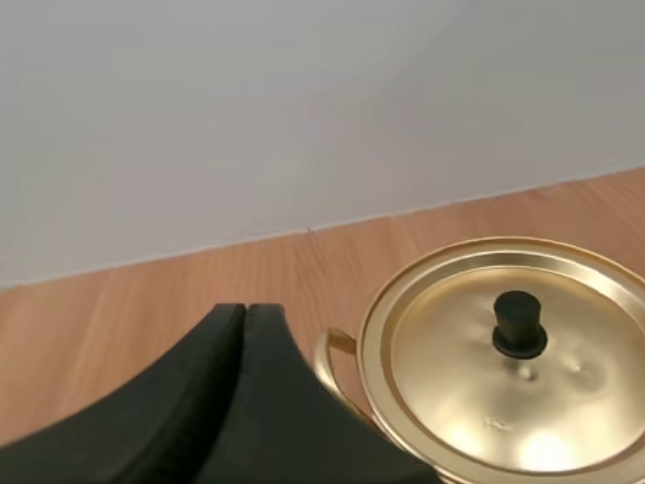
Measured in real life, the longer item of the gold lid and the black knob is the gold lid.
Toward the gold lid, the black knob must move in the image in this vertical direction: down.
